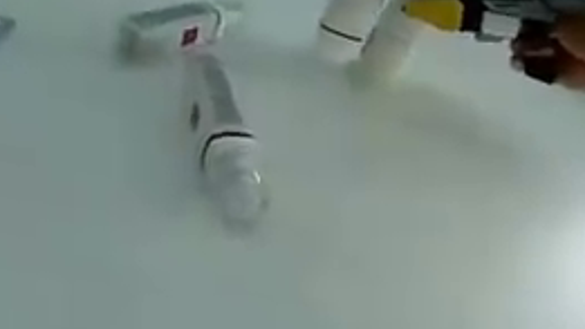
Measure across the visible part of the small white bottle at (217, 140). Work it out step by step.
Actual size ≈ 3.3 cm
Opposite edges: (195, 145), (253, 134)
Apparent size = sqrt((253 - 195)^2 + (145 - 134)^2) = 59 px
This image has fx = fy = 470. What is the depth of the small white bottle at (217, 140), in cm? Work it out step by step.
Depth = focal length * actual size / apparent size = 470 * 3.3 / 59 = 26.3 cm
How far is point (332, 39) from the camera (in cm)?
40.4
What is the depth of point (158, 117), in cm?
28.1
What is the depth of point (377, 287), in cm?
26.9
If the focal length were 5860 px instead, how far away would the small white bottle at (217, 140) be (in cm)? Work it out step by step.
Depth = focal length * actual size / apparent size = 5860 * 3.3 / 59 = 327.8 cm
